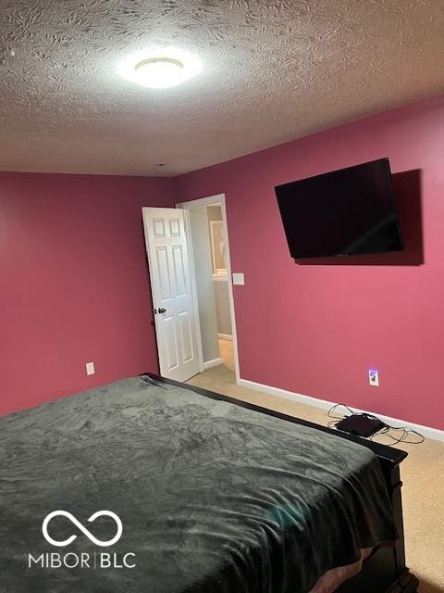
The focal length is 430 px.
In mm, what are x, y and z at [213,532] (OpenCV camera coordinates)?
(-27, 719, 1311)

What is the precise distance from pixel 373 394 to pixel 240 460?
2.07 metres

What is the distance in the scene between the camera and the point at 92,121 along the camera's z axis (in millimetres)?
2619

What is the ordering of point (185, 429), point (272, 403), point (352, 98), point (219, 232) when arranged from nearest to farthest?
point (185, 429) → point (352, 98) → point (272, 403) → point (219, 232)

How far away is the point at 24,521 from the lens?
57.1 inches

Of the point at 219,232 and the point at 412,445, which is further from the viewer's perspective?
the point at 219,232

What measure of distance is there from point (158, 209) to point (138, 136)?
4.88 ft

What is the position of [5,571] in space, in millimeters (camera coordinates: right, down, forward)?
(-619, 783, 1225)

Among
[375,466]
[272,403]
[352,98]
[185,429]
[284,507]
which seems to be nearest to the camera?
[284,507]

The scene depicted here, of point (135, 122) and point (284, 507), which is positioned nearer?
point (284, 507)

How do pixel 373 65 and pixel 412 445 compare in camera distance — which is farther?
pixel 412 445

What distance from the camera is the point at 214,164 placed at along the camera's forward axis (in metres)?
4.35

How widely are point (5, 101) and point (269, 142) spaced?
6.81 ft

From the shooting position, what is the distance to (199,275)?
5.23 m

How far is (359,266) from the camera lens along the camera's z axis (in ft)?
11.0

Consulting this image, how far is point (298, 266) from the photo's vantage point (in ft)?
12.4

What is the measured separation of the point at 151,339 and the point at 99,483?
316cm

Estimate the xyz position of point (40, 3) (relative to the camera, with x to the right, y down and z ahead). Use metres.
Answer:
(-0.58, -0.93, 1.36)

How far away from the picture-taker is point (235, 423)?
2051mm

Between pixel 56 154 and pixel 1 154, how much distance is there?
38 cm

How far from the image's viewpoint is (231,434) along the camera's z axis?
76.8 inches

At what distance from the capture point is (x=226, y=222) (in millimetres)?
4367

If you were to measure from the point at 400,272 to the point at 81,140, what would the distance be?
245 cm
